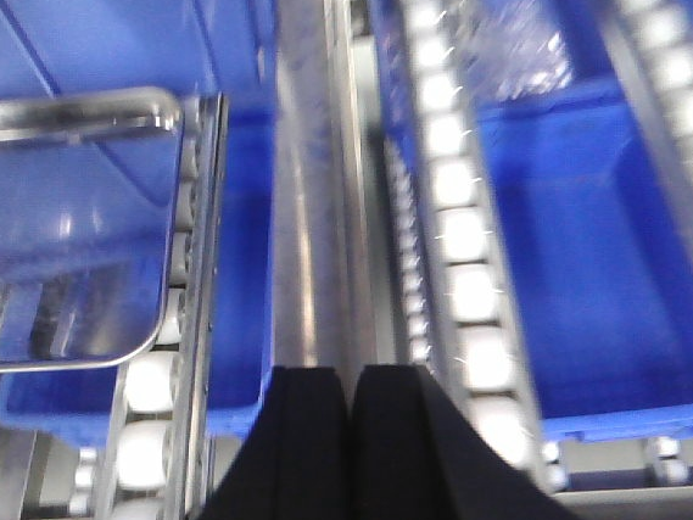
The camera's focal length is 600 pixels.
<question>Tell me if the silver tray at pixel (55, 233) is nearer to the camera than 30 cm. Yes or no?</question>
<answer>No</answer>
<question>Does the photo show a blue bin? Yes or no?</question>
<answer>Yes</answer>
